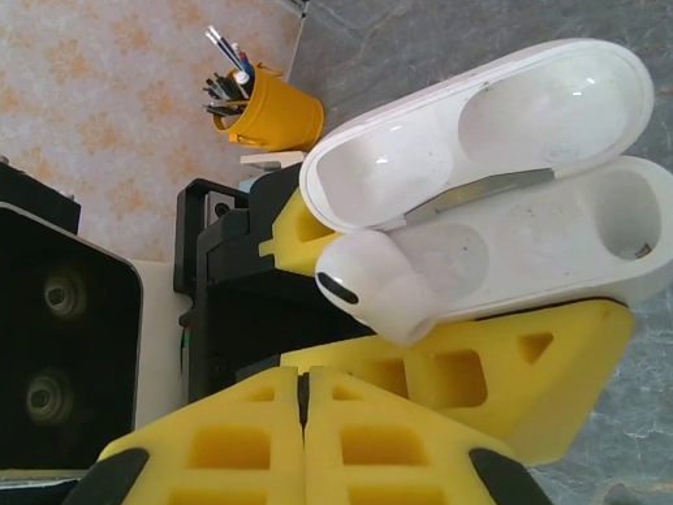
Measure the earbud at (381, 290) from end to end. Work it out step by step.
Actual size ≈ 2.4 cm
Endpoints: (333, 242), (425, 334)
Size in the image = √((425 - 333)² + (334 - 242)²) = 130 px
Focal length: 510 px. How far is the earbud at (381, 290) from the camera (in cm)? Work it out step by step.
Depth = focal length × actual size / size in the image = 510 × 2.4 / 130 = 9.4 cm
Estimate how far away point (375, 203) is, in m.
0.10
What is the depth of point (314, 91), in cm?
71.0
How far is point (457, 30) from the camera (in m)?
0.55
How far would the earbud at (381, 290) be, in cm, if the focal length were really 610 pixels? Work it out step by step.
Depth = focal length × actual size / size in the image = 610 × 2.4 / 130 = 11.3 cm
